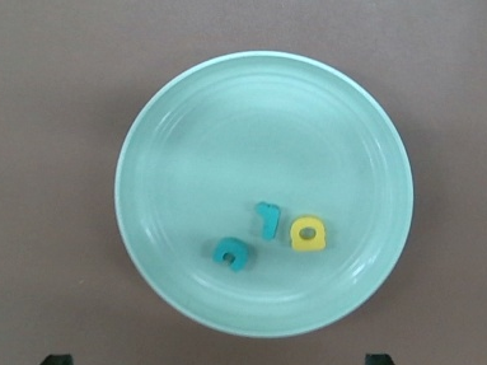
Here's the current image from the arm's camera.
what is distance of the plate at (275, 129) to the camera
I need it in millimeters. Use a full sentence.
Looking through the camera, the plate at (275, 129) is about 333 mm away.
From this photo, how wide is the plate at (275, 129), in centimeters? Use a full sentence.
The plate at (275, 129) is roughly 19.7 cm across.
